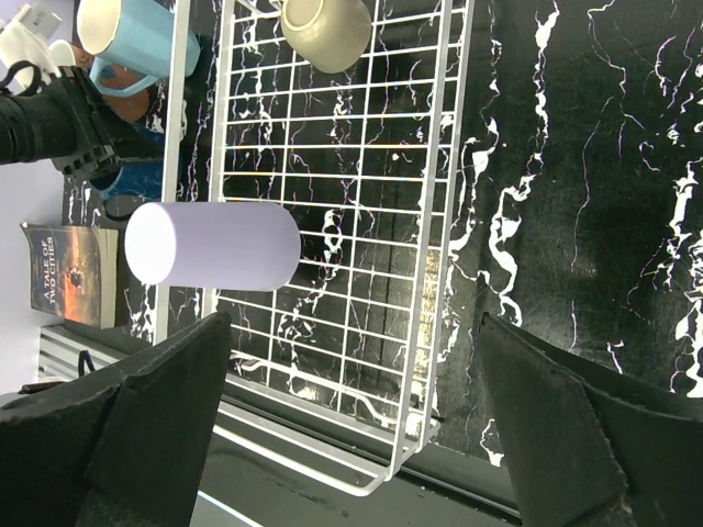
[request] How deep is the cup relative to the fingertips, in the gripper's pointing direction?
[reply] 27.6 centimeters
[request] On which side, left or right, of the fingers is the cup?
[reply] left
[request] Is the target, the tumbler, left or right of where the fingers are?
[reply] left
